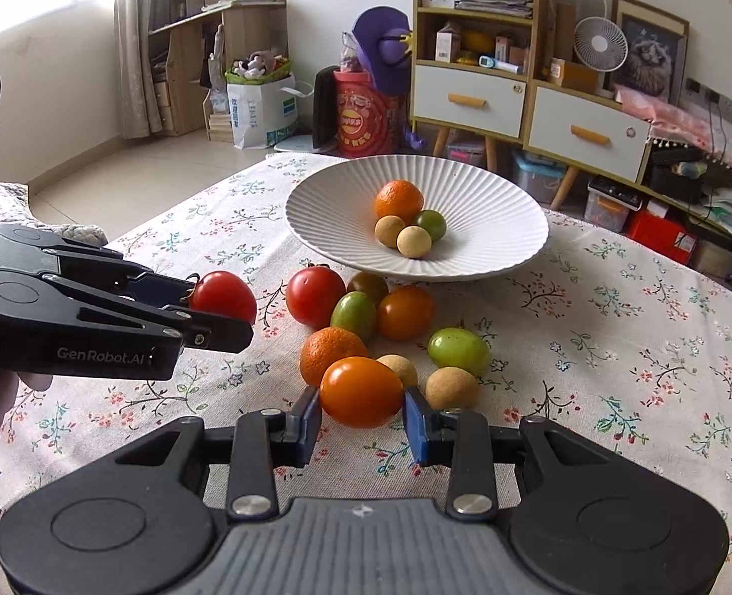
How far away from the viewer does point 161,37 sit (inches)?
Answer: approximately 58.8 inches
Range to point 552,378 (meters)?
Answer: approximately 0.199 meters
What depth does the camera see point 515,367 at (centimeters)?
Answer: approximately 20.6 centimeters
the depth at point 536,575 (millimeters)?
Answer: approximately 37 millimeters
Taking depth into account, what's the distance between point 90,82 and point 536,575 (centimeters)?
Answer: approximately 246.2 centimeters
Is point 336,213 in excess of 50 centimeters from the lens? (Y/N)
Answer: N
